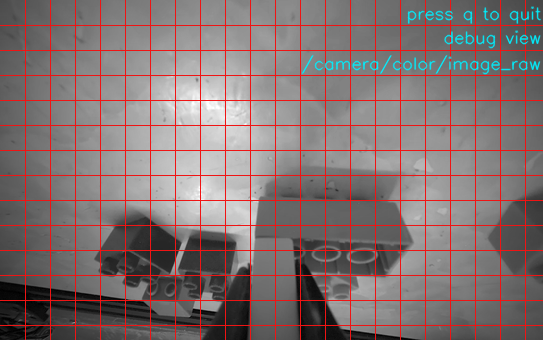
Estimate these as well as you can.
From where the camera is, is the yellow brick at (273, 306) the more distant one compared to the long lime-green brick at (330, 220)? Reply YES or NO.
NO
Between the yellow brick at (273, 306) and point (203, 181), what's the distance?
about 5.9 cm
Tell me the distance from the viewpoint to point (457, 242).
about 12.5 cm
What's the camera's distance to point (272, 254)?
about 8.2 cm
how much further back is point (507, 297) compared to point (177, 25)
about 11.0 cm
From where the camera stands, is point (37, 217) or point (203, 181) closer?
point (203, 181)
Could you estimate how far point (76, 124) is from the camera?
about 8.6 cm
